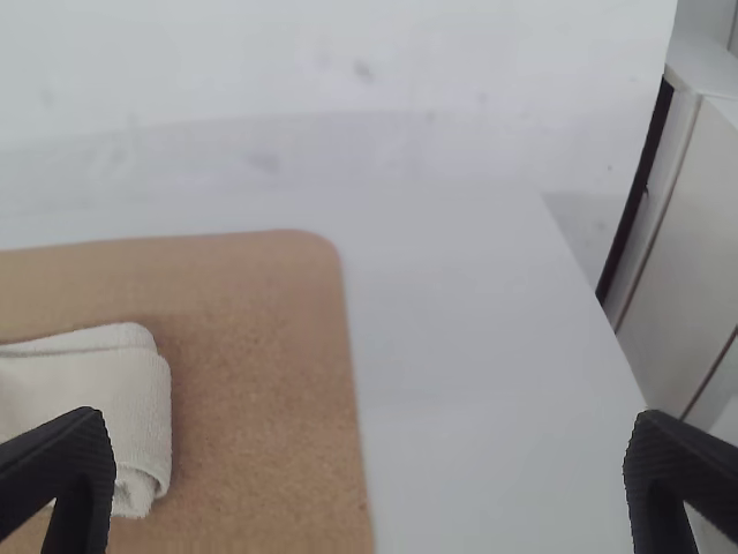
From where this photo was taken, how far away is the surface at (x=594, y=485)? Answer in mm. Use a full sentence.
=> The surface at (x=594, y=485) lies at roughly 326 millimetres from the camera.
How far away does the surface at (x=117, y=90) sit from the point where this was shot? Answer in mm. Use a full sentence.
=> Seen from the camera, the surface at (x=117, y=90) lies at a depth of 669 millimetres.
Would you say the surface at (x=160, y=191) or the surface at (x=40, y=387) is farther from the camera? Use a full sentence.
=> In this photo, of the surface at (x=160, y=191) and the surface at (x=40, y=387), the more distant one is the surface at (x=160, y=191).
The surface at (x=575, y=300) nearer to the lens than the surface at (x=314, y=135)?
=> yes
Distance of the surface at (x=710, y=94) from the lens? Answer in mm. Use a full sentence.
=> From the viewpoint of this photo, the surface at (x=710, y=94) is 764 millimetres away.
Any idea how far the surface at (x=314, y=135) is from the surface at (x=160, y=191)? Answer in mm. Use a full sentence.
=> The surface at (x=160, y=191) lies at a distance from the surface at (x=314, y=135) of about 216 millimetres.
